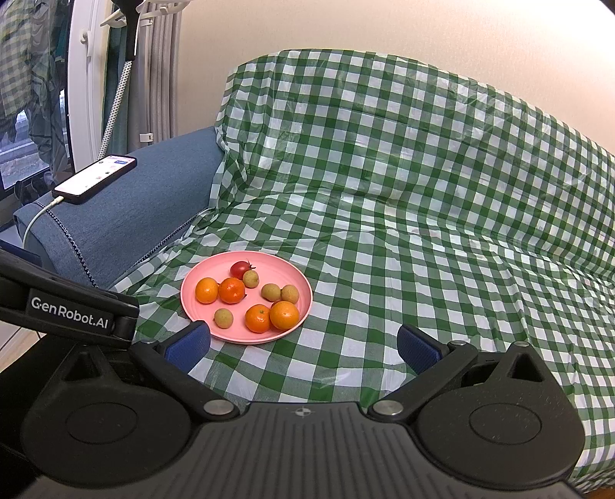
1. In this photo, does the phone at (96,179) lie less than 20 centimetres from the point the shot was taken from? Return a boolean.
False
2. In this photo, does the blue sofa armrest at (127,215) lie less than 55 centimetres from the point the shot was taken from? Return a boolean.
True
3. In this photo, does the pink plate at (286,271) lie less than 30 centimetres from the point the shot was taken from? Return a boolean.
False
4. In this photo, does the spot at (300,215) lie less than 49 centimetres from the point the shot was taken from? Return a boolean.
False
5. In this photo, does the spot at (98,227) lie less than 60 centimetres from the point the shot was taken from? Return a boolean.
True
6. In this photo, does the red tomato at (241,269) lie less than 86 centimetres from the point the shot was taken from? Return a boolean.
True
